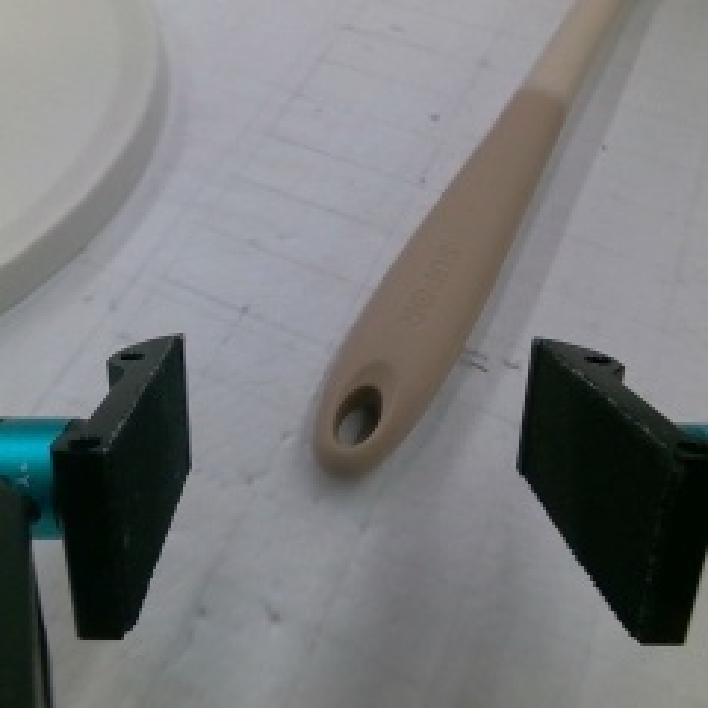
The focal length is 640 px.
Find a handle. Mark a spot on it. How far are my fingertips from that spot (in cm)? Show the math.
Where the fingertips would meet: pixel (349, 396), depth ≈ 11.4 cm
Handle: pixel (417, 317), depth ≈ 14.3 cm
Ahead = object depth - fingertip depth = 14.3 - 11.4 = 2.9 cm
Right of the fingertips ≈ 1.8 cm
Down from the fingertips ≈ -1.6 cm
Straight-line distance = √(ahead² + right² + down²) = √(2.9² + 1.8² + (-1.6)²) = 3.8 cm
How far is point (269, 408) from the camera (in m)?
0.149
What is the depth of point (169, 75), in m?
0.206
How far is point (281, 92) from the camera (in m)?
0.205
